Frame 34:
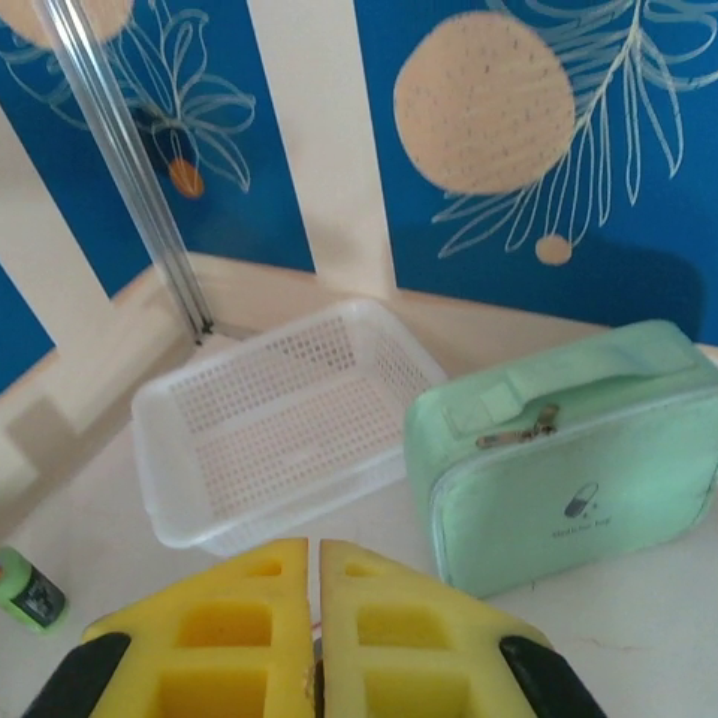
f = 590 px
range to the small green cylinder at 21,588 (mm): 598
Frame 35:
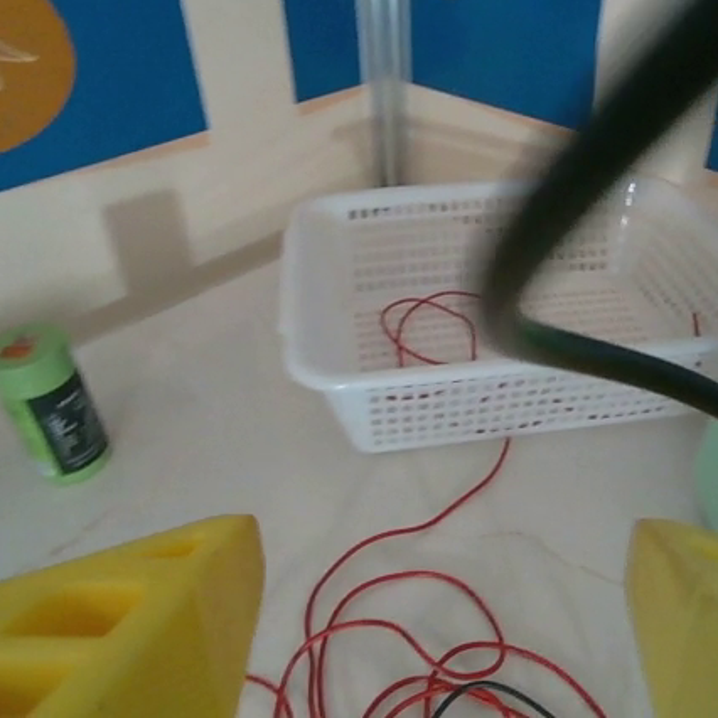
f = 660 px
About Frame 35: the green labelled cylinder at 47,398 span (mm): 113
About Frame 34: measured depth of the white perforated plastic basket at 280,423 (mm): 791
